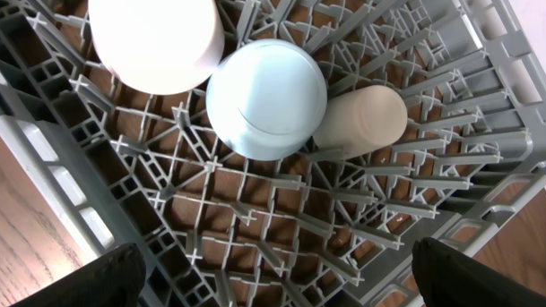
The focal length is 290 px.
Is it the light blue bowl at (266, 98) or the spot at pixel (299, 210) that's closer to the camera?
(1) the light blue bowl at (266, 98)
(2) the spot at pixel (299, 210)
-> 1
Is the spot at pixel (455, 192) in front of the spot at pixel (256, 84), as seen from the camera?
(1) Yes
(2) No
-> 2
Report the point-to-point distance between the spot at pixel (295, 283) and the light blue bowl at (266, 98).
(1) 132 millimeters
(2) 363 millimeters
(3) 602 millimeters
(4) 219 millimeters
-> 4
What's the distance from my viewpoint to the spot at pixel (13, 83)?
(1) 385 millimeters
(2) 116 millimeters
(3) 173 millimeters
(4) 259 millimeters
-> 4
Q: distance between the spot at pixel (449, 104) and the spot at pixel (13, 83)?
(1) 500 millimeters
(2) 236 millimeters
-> 1
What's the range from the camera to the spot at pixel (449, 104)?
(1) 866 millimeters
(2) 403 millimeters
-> 2
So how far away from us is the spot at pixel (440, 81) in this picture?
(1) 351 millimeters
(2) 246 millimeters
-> 1
